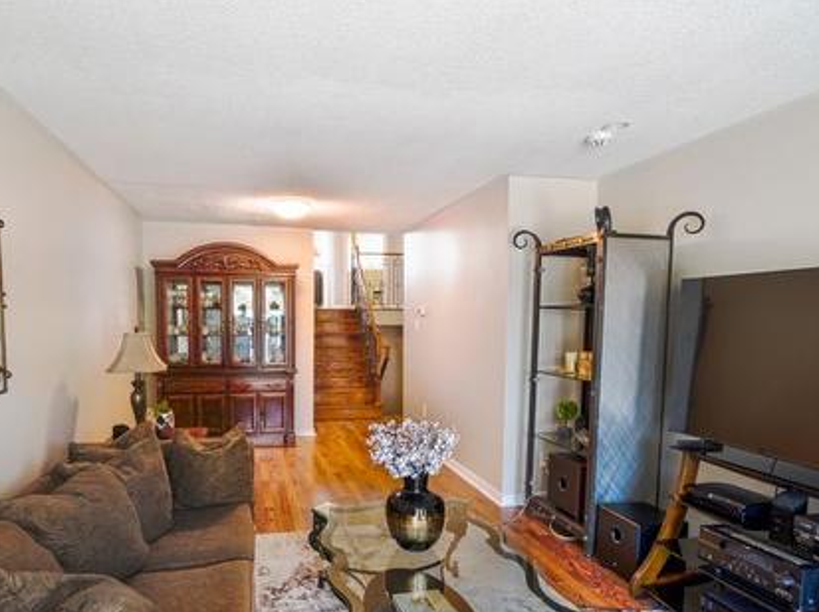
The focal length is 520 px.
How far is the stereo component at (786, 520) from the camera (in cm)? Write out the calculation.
Opposite edges: (788, 489), (788, 544)
Actual span: about 22.7 cm
Apparent span = 544 - 489 = 55 px
Distance = focal length * actual span / apparent span = 520 * 22.7 / 55 = 214.6 cm
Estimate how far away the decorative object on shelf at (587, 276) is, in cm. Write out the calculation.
Opposite edges: (589, 256), (585, 304)
Actual span: about 31.3 cm
Apparent span = sqrt((589 - 585)^2 + (304 - 256)^2) = 48 px
Distance = focal length * actual span / apparent span = 520 * 31.3 / 48 = 339.1 cm
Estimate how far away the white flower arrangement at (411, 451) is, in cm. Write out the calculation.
Opposite edges: (365, 443), (457, 443)
Actual span: about 36.2 cm
Apparent span = 457 - 365 = 92 px
Distance = focal length * actual span / apparent span = 520 * 36.2 / 92 = 204.6 cm
